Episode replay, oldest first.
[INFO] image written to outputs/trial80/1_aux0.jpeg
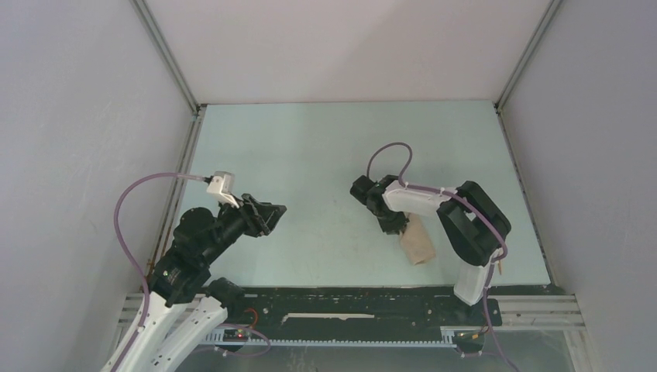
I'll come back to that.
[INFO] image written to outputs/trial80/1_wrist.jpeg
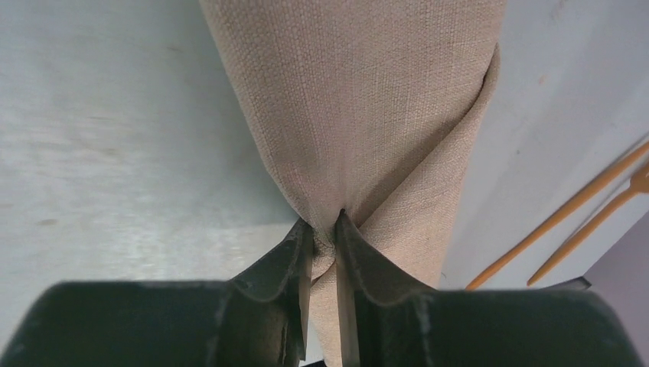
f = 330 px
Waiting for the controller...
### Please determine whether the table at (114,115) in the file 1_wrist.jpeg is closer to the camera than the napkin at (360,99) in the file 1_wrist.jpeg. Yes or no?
Yes.

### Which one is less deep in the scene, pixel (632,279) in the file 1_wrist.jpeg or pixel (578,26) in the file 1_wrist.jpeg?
pixel (578,26) in the file 1_wrist.jpeg

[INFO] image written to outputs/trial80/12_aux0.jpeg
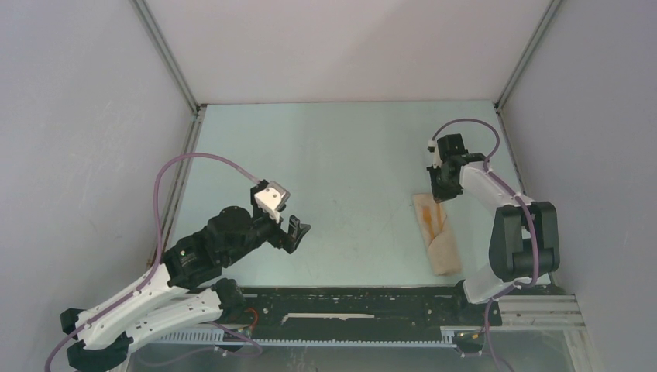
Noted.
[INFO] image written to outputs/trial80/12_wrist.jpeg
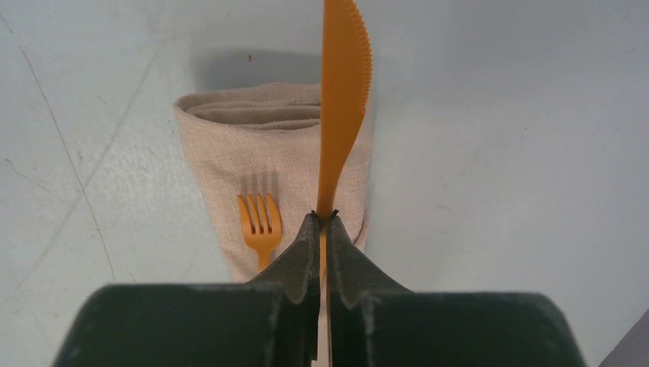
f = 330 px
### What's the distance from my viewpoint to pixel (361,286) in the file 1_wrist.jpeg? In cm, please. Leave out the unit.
7.0

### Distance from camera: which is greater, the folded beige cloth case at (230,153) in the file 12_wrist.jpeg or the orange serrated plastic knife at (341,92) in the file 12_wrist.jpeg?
folded beige cloth case

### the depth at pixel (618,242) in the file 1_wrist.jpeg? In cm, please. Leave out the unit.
41.5

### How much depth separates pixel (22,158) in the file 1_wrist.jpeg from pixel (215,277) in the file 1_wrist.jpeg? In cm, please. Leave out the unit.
6.0

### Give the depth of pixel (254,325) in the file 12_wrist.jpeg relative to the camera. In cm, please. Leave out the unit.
3.1

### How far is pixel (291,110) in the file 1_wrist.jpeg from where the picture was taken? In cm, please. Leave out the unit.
10.5

